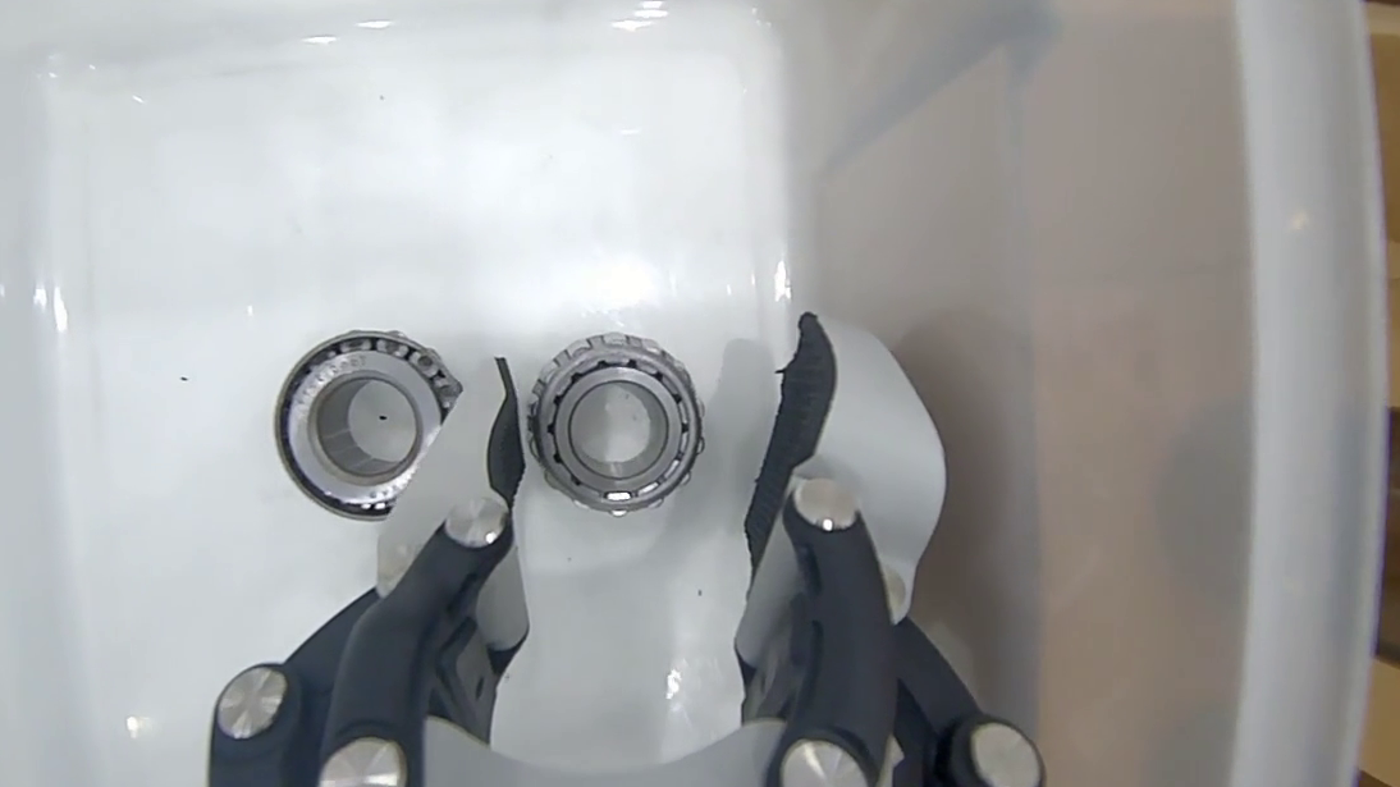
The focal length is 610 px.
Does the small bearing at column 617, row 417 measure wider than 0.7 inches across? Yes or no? yes
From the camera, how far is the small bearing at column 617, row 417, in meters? Close to 0.131 meters.
